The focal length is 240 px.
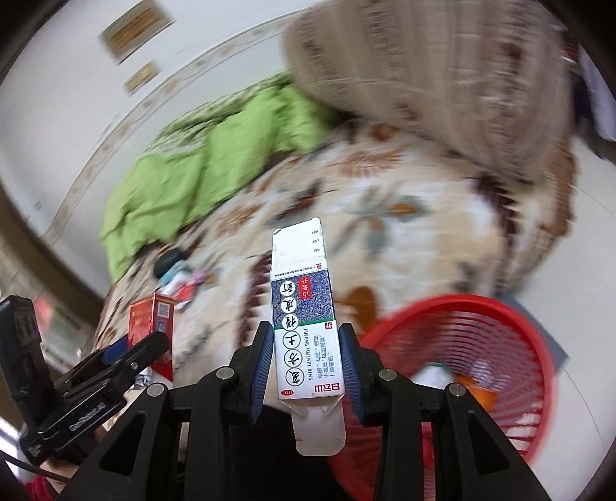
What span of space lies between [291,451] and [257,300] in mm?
210

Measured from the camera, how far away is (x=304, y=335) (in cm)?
11.5

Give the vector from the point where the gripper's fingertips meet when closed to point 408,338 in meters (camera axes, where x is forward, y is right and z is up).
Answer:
(0.092, 0.108, -0.039)

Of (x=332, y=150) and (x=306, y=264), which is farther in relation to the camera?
(x=332, y=150)

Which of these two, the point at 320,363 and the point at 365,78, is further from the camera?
the point at 365,78

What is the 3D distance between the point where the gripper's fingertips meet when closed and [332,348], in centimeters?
2.5

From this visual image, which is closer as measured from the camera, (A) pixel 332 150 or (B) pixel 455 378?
(B) pixel 455 378

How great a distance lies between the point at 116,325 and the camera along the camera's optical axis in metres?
0.581

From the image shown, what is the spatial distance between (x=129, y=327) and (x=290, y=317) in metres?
0.157

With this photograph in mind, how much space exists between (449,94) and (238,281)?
44.8cm

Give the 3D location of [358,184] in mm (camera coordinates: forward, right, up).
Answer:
(411, 101, 150)

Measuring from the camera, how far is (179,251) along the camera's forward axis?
57.2cm

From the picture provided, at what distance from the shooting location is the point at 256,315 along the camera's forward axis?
315 mm

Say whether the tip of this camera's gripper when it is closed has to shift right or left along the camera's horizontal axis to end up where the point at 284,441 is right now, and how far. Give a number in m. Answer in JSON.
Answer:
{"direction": "left", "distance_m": 0.021}

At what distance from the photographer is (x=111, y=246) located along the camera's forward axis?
781mm

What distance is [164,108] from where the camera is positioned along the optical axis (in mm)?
752

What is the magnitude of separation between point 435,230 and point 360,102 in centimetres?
43.5

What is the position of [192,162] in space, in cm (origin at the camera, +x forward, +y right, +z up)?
(69.6, -38.3, 35.6)

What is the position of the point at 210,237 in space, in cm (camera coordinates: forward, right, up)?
(60.3, -25.4, 7.8)

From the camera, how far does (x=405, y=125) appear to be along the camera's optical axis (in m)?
0.426

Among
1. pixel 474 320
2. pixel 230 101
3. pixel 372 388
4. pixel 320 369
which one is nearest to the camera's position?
pixel 372 388

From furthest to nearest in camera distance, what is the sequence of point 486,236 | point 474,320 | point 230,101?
point 230,101, point 486,236, point 474,320

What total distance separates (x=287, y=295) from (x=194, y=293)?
39.4 centimetres

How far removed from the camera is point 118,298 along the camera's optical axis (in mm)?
726

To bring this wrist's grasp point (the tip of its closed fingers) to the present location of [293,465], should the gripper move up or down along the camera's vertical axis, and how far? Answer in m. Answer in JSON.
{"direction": "down", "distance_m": 0.158}

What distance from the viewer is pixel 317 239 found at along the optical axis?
0.459ft

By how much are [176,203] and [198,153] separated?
7.43 inches
